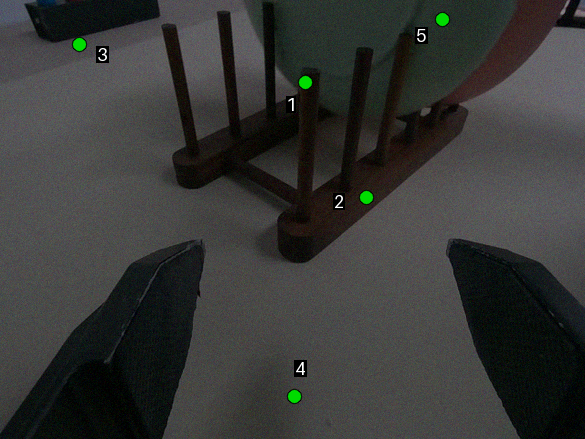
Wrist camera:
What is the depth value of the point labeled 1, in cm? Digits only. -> 15.0
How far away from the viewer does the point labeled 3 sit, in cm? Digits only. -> 47.5
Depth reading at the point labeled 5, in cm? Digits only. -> 18.3
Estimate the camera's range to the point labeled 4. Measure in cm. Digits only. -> 14.0
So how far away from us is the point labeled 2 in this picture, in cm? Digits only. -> 21.7
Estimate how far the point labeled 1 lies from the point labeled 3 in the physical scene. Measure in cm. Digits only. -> 46.9
